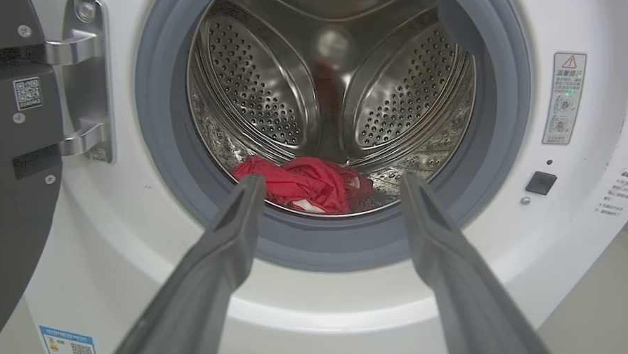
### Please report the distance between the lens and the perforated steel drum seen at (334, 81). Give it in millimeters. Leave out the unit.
679

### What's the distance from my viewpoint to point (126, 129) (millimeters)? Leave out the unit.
322

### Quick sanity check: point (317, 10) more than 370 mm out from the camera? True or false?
True

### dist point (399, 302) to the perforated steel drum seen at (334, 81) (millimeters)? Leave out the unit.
433

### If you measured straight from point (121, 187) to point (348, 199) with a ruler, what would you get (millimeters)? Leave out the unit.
296

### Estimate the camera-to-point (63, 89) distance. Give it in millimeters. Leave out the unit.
291

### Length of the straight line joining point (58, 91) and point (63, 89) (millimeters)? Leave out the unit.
38

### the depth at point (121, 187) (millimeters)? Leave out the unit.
355

